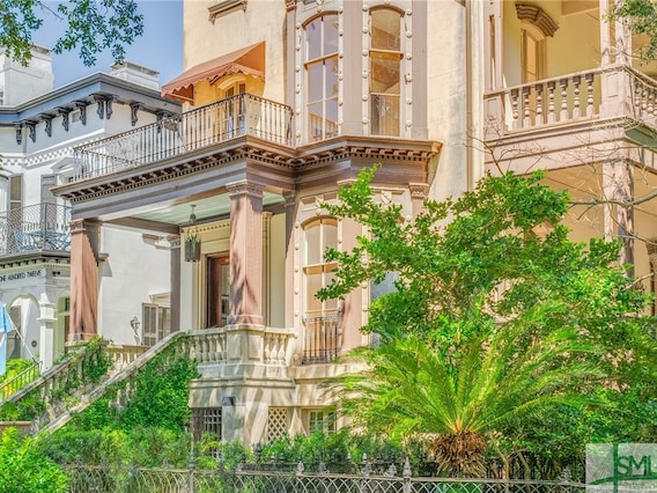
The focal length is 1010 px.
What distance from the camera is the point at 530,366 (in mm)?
11588

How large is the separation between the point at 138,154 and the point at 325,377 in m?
7.50

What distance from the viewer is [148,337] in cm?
2901

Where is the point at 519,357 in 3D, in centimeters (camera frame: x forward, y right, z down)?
(1217, 231, 133)

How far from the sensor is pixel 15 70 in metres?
32.3

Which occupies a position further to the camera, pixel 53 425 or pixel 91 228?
pixel 91 228

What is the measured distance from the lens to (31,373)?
25.0m

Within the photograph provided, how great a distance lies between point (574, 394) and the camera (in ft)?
38.0

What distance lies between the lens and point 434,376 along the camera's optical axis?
11298 millimetres

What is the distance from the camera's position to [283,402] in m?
19.1

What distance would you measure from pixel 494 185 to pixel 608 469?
4.29 meters

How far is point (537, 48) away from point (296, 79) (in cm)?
496

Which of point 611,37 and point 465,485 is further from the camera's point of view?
point 611,37

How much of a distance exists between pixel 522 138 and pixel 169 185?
7.35 meters

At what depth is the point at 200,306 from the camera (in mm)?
23924

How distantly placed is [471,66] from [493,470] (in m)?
8.77

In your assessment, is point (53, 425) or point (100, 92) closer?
point (53, 425)

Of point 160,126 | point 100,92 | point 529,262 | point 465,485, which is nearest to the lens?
point 465,485

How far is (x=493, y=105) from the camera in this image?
1878cm

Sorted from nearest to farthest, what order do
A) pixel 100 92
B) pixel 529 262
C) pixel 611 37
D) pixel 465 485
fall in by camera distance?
pixel 465 485 → pixel 529 262 → pixel 611 37 → pixel 100 92

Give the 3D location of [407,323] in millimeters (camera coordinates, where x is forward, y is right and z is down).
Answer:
(13564, 1064, 1033)

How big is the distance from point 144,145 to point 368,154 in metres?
5.77

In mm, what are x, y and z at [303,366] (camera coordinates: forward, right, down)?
(19425, -478, 2300)
